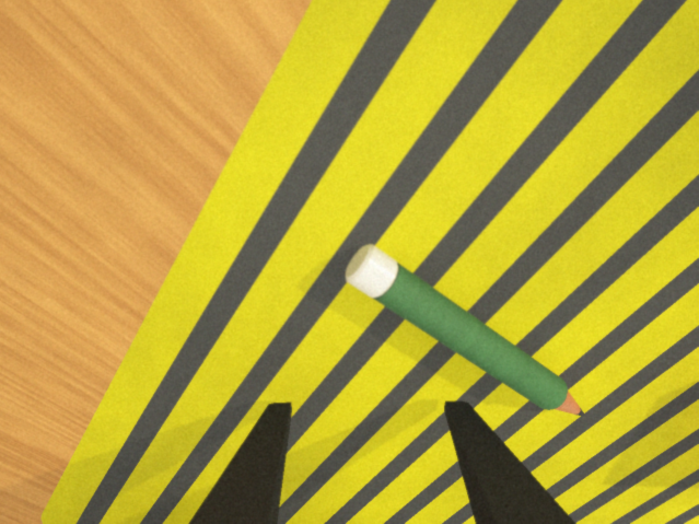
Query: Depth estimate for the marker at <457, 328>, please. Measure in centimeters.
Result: 9.9 cm.
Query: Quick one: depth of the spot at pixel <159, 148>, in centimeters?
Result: 8.8 cm.
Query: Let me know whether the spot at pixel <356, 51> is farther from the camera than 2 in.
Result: Yes.
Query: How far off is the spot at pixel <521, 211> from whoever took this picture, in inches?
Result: 3.8 in.
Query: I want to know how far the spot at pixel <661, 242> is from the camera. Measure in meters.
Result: 0.103 m.
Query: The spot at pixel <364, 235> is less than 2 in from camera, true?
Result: No.
